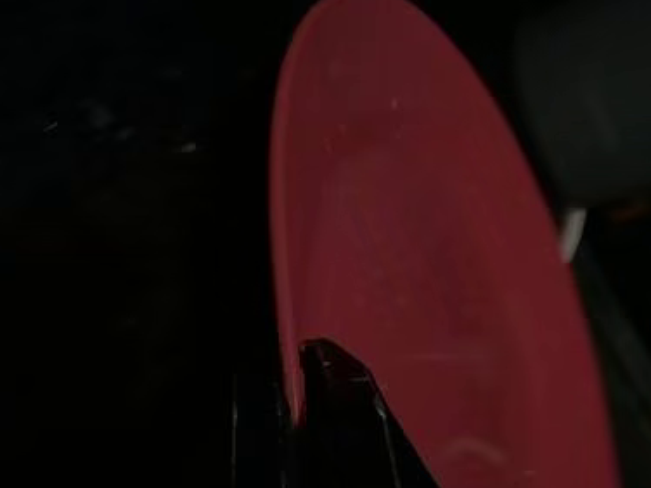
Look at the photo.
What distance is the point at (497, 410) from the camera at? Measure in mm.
about 225 mm
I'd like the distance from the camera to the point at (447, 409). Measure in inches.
about 8.1 in
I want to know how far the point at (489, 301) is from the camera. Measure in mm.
about 231 mm
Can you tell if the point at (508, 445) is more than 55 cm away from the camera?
no
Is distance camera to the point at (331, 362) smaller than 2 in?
no
